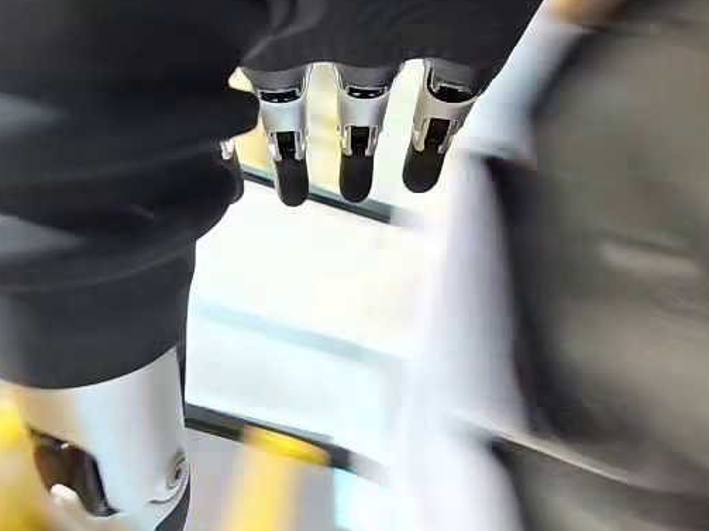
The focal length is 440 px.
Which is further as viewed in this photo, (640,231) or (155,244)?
(640,231)

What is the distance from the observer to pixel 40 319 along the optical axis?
6.2 centimetres

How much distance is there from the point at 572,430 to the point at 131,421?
19.5 cm

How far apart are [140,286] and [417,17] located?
0.199 ft

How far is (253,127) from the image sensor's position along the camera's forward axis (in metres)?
0.068

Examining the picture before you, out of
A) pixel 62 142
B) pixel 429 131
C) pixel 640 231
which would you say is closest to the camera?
pixel 62 142

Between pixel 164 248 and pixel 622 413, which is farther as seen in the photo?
pixel 622 413

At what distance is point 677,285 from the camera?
0.191m

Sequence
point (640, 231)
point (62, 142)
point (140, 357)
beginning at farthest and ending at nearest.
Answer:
point (640, 231)
point (140, 357)
point (62, 142)

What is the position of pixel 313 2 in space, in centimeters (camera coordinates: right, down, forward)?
(-0.6, -3.7, 6.3)

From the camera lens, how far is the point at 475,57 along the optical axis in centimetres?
8.4

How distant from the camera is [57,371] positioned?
68mm

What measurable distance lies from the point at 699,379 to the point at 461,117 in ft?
0.453

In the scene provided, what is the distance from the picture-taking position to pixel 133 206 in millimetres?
59

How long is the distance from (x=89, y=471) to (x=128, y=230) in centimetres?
5.0

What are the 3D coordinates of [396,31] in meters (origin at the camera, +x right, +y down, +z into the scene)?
(0.007, -0.039, 0.074)

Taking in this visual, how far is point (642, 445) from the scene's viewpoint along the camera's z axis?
0.184 m

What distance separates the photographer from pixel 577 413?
209 mm

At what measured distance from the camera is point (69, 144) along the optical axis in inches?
1.93

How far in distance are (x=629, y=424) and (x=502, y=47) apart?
0.575ft

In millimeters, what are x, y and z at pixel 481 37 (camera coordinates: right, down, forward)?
(22, -40, 79)

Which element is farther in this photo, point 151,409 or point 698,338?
point 698,338
